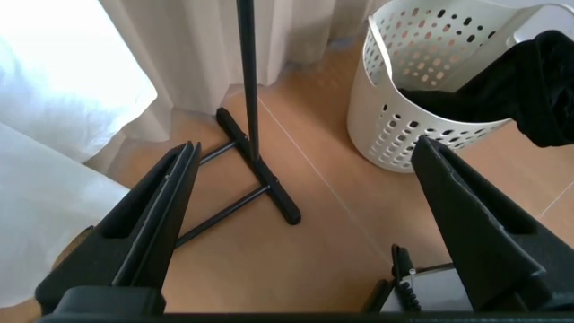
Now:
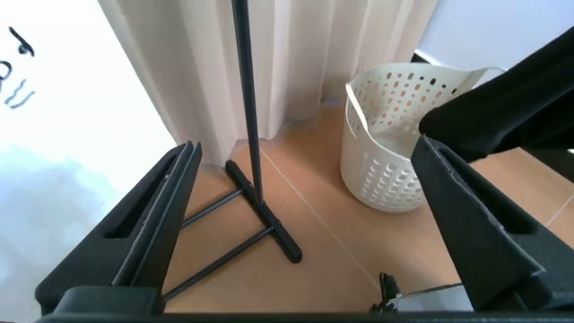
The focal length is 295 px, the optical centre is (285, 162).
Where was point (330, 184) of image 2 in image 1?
[334, 139]
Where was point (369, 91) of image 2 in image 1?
[390, 31]
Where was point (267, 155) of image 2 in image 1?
[264, 104]
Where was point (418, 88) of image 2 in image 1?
[447, 29]
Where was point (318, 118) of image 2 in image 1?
[324, 63]
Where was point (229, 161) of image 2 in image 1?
[220, 109]
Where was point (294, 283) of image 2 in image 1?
[291, 246]
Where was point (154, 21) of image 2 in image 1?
out of view
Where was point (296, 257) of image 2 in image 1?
[294, 219]
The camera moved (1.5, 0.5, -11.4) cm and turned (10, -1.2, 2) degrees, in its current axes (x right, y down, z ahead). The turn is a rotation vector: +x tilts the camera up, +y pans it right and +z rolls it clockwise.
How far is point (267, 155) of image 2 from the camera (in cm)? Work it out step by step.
Same point in image 1: (264, 104)
Lens distortion: small
Without the rotation = (264, 104) rotated by (-10, 1.2, -2) degrees = (269, 157)
Disparity in x = 269 - 267 = 2 px, too small to triangulate
Estimated depth ≈ 106.8 cm
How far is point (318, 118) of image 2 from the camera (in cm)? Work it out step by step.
Same point in image 1: (324, 63)
Lens distortion: small
Without the rotation = (324, 63) rotated by (-10, 1.2, -2) degrees = (326, 116)
Disparity in x = 326 - 318 = 8 px, too small to triangulate
Estimated depth ≈ 118.1 cm
